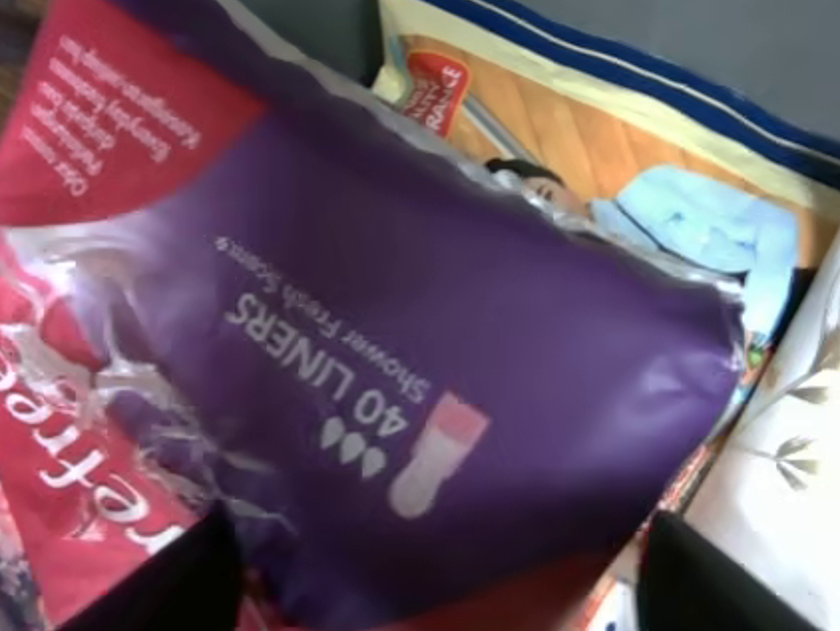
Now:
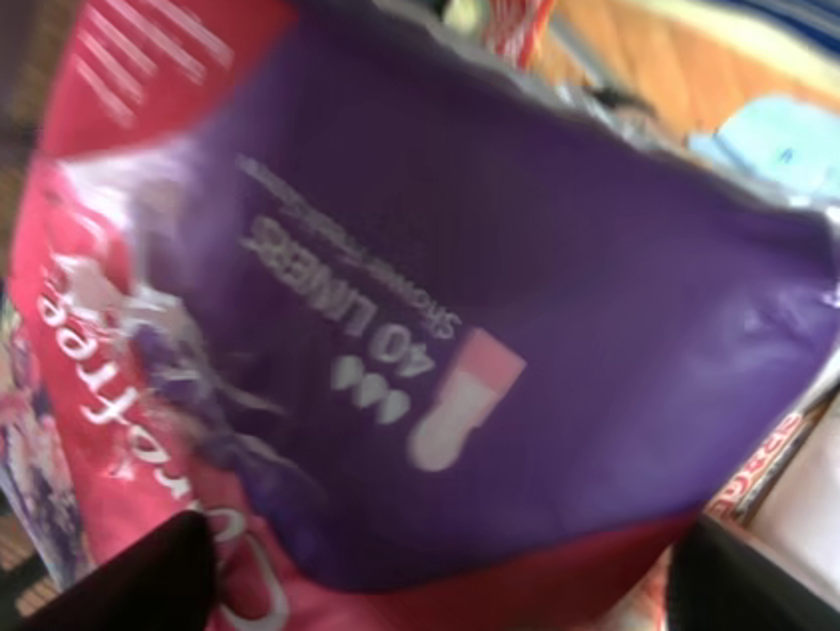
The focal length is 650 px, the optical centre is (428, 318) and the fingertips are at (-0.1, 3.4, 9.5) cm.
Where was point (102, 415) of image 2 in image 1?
[62, 478]
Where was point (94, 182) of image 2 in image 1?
[43, 249]
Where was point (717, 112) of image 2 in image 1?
[616, 180]
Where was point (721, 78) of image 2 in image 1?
[618, 150]
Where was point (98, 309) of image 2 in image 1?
[57, 375]
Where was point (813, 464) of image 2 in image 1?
[716, 492]
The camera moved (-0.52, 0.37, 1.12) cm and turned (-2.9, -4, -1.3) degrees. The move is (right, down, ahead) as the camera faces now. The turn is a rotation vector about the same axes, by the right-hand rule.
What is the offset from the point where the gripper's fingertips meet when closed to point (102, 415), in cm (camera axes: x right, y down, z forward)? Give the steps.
In image 1: (62, 478)
Lens distortion: small, but the parallax is too slight for a reliable depth
Depth ≈ 10.4 cm
Right of the camera = (x − centre x) × depth ÷ focal length = (102 − 428) × 10.4 ÷ 650 = -5.2 cm
Down from the camera = (y − centre y) × depth ÷ focal length = (415 − 318) × 10.4 ÷ 650 = 1.6 cm
From the fingertips = (right, down, depth) − fingertips = (-5.2, 1.6, 10.4) − (-0.1, 3.4, 9.5) = (-5.1, -1.8, 0.9) cm
Would the fingertips close on that exact spot? no
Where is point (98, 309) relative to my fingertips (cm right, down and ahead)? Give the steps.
In image 1: (57, 375)
Lens distortion: small
With the camera's turn undone = (57, 375) rotated by (2.9, 4, 1.3) degrees = (115, 333)
Shift in y = 333 − 309 = 24 px
Pixels from centre = 333 − 318 = 15 px
Depth = (focal length × move down − pixels from centre × move ahead) ÷ shift = (650 × 0.37 − 15 × 1.12) ÷ 24 = (240.5 − 16.8) ÷ 24 = 223.7 ÷ 24 = 9.3 cm
Right of the camera = (x − centre x) × depth ÷ focal length = (98 − 428) × 9.3 ÷ 650 = -4.7 cm
Down from the camera = (y − centre y) × depth ÷ focal length = (309 − 318) × 9.3 ÷ 650 = -0.1 cm
From the fingertips = (right, down, depth) − fingertips = (-4.7, -0.1, 9.3) − (-0.1, 3.4, 9.5) = (-4.6, -3.5, -0.2) cm
Would the fingertips close on that exact spot? no
